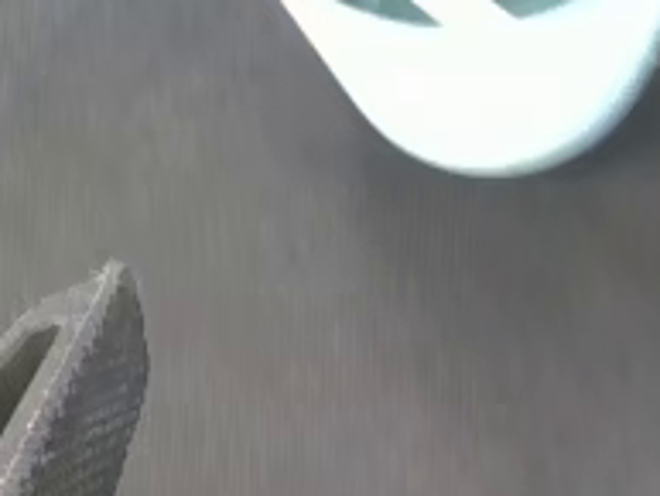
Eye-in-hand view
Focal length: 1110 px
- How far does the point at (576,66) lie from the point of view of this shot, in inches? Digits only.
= 6.2
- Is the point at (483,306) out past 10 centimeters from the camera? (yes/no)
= yes
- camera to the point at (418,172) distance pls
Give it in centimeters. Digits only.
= 24.1
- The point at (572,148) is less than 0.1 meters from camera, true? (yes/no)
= no
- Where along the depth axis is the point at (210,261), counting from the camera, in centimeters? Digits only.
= 24.7
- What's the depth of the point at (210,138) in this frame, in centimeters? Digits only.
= 25.0
